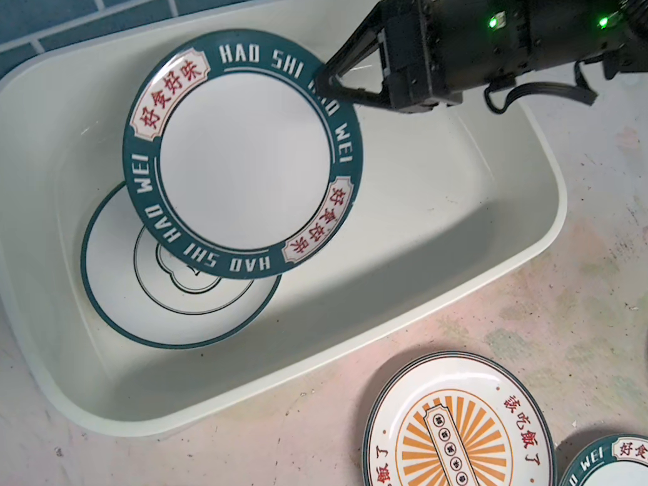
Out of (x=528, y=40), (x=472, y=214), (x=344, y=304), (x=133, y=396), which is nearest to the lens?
(x=528, y=40)

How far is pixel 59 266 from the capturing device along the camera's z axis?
0.395m

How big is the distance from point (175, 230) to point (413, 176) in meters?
0.264

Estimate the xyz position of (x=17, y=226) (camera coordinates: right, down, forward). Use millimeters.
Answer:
(-238, -11, 363)

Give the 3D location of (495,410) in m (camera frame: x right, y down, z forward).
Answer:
(0.167, 0.152, 0.378)

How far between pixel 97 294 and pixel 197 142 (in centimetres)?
16.9

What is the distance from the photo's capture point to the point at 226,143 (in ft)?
1.145

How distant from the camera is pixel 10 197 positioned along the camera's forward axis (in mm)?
369

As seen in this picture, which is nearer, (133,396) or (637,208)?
(133,396)

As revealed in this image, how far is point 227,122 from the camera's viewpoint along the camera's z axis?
35.0cm

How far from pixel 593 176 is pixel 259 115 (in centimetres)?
41.6

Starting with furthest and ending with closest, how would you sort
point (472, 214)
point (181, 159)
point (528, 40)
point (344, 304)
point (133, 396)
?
point (472, 214)
point (344, 304)
point (133, 396)
point (181, 159)
point (528, 40)

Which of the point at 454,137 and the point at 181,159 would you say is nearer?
the point at 181,159

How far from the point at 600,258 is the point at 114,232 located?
1.712 feet

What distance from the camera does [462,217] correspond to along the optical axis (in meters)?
0.460

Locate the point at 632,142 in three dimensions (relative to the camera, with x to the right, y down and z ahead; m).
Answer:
(0.410, -0.123, 0.525)

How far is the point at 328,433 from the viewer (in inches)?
14.69

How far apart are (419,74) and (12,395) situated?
405 millimetres

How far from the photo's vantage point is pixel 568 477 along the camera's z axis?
13.78 inches

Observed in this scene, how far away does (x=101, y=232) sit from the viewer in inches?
16.87

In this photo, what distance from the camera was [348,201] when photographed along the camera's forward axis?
1.192ft

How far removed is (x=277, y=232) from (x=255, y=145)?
0.067m

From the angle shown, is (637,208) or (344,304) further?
(637,208)
